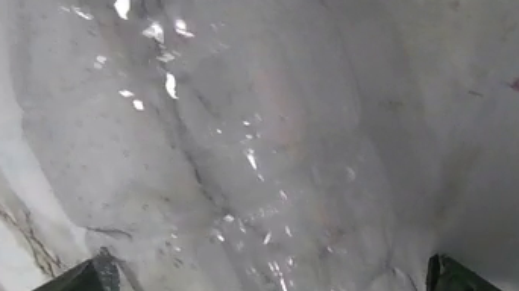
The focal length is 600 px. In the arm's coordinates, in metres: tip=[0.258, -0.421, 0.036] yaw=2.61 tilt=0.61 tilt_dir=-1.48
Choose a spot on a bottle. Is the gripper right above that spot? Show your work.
Bottle: at (184, 84)
Spot straight below the gripper: (299, 241)
Error right in the image ≈ -0.031 m
Error up in the image ≈ 0.042 m
Image right, in the arm's axes = (cos(yaw), sin(yaw)) = (cos(2.61), sin(2.61)) = (-0.862, 0.507)
Image up, in the arm's axes = (-sin(yaw), cos(yaw)) = (-0.507, -0.862)
Move = error right × image right + error up × image up = -0.031 × (-0.862, 0.507) + 0.042 × (-0.507, -0.862) = (0.005, -0.052) m
Goal = tip + move = (0.258, -0.421) + (0.005, -0.052) = (0.263, -0.473) m
Distance to move = √(0.005² + (-0.052)²) = 0.052 m
Lined up (within 0.02 m)? 0.052 ≥ 0.02, so no
